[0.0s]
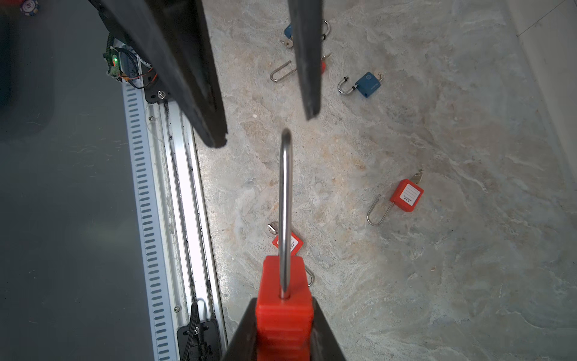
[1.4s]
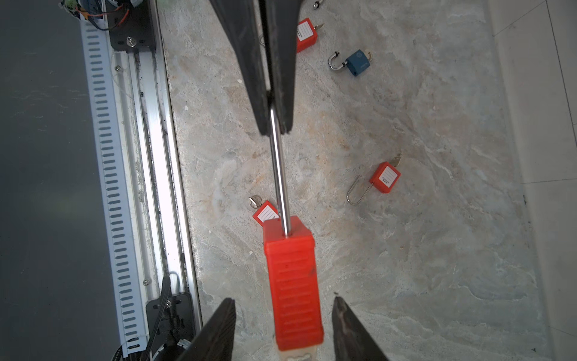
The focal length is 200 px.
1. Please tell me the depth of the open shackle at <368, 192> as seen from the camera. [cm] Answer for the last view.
41.0
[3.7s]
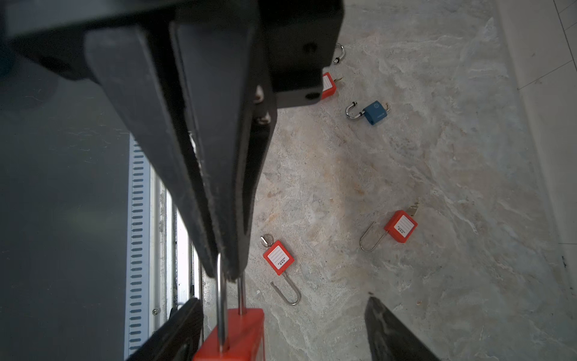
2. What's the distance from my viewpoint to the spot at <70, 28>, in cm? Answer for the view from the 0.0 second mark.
44.4
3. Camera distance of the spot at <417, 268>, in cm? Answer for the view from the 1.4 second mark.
41.6
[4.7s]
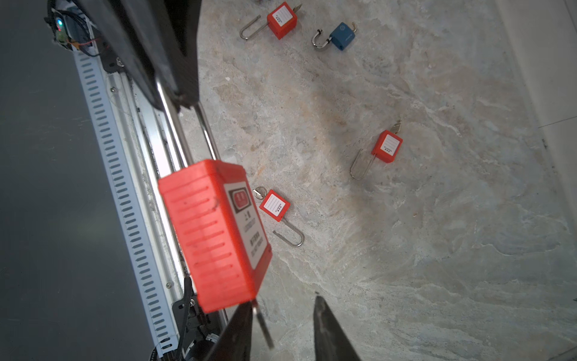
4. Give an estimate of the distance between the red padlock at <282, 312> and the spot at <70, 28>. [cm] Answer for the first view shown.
69.9
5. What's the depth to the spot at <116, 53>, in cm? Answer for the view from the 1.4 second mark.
36.1
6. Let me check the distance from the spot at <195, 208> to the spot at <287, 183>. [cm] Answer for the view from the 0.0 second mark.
36.9
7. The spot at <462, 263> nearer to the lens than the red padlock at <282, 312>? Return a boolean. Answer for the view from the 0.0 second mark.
false
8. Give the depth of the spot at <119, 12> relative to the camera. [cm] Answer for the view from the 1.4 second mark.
35.2
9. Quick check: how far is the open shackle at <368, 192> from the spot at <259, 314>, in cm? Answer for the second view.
30.5
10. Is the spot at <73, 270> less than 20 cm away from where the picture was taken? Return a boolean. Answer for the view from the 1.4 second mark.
false
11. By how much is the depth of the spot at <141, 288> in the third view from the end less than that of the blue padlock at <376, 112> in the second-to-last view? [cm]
7.3
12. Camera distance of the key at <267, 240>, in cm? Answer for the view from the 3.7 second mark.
38.8
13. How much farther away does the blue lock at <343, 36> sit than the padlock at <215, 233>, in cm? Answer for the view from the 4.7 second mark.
32.8
